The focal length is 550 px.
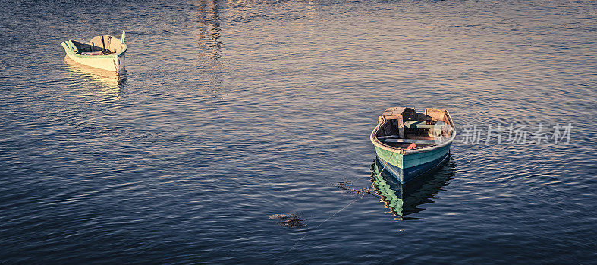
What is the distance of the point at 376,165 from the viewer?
1194 inches

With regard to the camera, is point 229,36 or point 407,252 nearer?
point 407,252

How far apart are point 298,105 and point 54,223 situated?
904 inches

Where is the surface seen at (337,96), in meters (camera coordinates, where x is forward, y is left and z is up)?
(45.73, -3.26, 3.01)

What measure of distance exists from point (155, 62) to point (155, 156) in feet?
94.3

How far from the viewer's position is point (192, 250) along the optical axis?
836 inches

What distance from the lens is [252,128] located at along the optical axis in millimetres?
37311

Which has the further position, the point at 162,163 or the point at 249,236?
the point at 162,163

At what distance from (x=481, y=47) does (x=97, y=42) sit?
141 ft

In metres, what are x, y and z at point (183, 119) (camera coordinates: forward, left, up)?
(39.28, 8.14, 0.92)

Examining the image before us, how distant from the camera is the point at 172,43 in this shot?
227 feet

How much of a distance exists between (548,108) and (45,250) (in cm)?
3456

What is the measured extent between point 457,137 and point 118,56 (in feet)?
115

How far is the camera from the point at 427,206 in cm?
2547

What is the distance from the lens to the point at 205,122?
38684mm

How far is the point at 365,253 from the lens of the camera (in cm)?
2104

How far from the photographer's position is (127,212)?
24506 millimetres

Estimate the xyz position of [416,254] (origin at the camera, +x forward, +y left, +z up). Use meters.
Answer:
(20.95, -4.49, -4.63)

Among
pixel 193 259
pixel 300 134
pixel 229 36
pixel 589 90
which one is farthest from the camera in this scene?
pixel 229 36

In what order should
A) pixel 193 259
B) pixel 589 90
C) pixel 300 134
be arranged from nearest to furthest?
1. pixel 193 259
2. pixel 300 134
3. pixel 589 90

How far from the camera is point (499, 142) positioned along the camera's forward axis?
3344cm

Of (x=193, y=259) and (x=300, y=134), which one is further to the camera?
(x=300, y=134)

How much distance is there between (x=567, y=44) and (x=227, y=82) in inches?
1562
